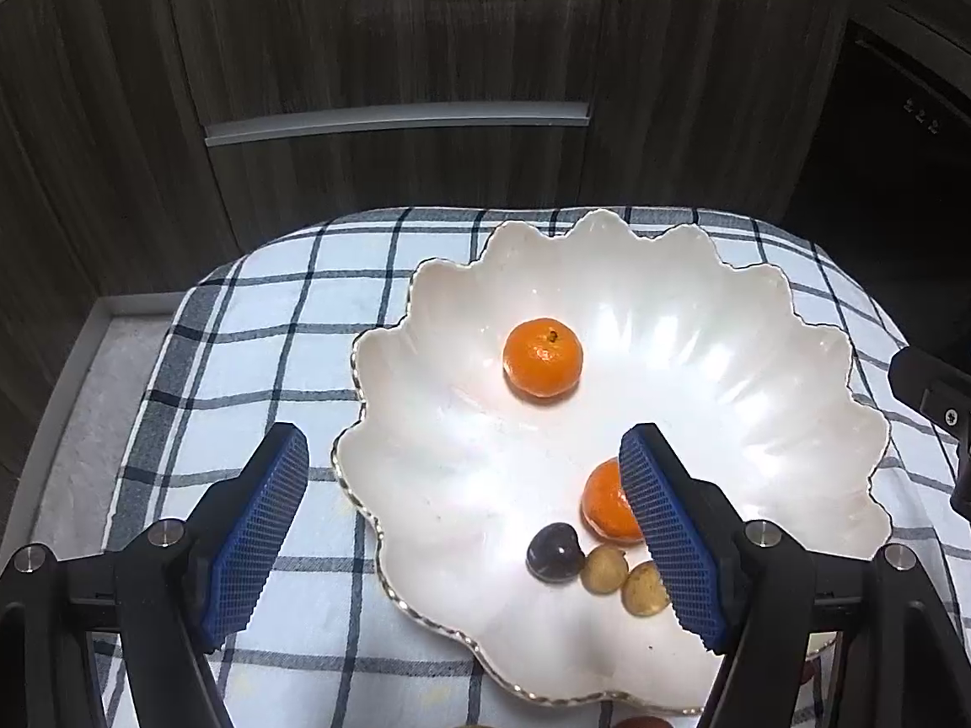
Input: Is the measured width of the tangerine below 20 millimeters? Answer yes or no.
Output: no
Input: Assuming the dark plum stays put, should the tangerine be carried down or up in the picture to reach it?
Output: down
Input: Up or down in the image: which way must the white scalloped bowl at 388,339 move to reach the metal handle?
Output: up
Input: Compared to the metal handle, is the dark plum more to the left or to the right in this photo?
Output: right
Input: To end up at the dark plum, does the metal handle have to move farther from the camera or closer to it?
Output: closer
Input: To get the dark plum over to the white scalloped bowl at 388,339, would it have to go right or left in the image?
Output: left
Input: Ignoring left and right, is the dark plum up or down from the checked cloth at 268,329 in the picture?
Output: down
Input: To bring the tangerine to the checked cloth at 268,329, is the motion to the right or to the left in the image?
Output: left
